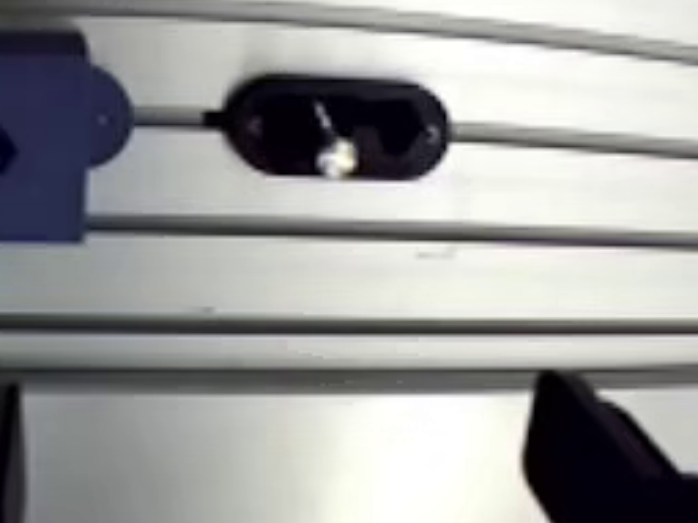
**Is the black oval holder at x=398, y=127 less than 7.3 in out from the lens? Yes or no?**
no

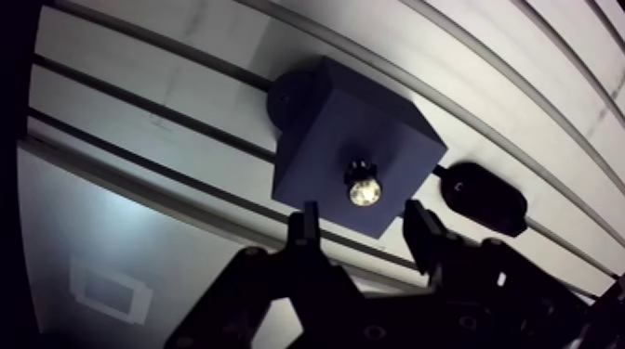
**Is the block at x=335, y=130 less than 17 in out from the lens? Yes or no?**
yes

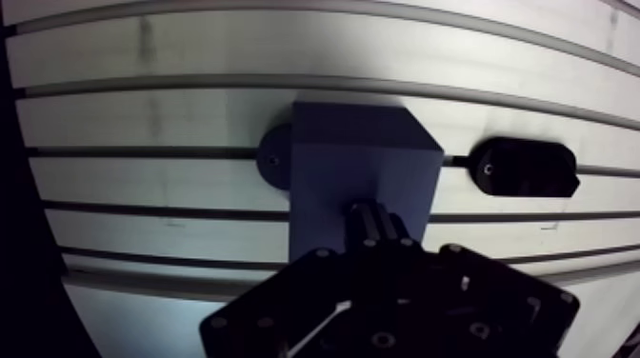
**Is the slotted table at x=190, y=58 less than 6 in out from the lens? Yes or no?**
no

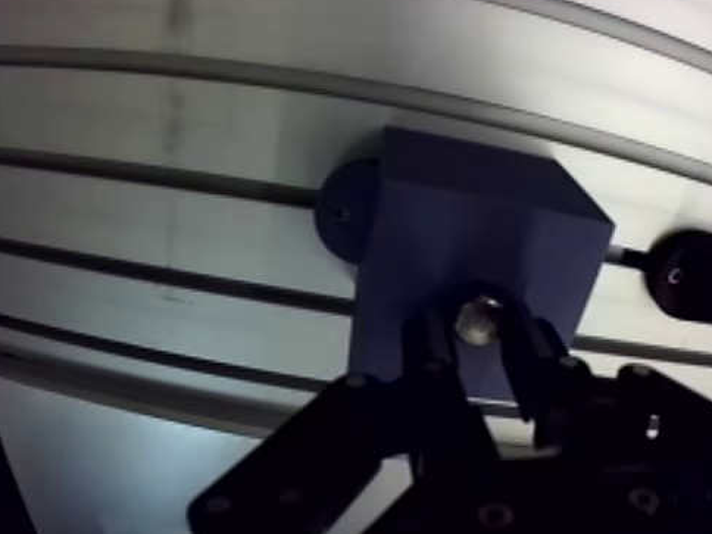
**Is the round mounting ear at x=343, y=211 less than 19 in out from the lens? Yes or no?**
yes

